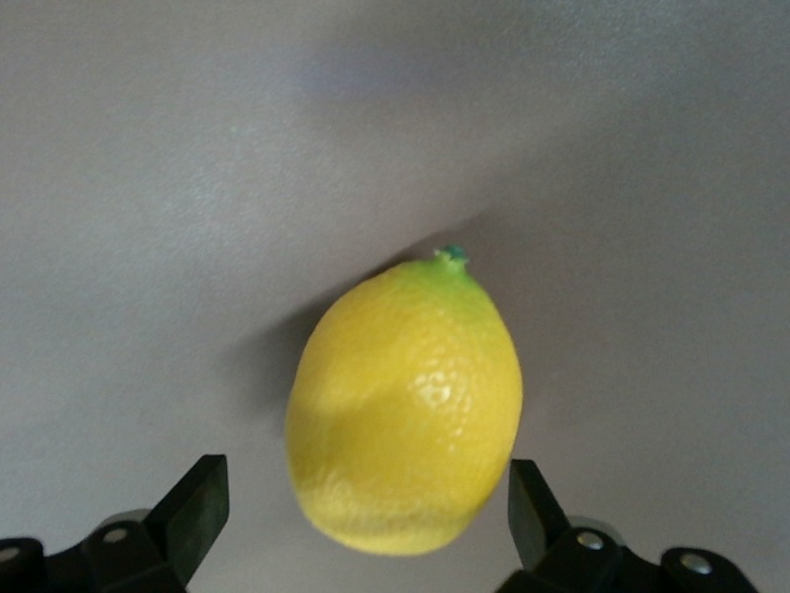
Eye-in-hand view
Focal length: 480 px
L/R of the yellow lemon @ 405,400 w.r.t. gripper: Right.
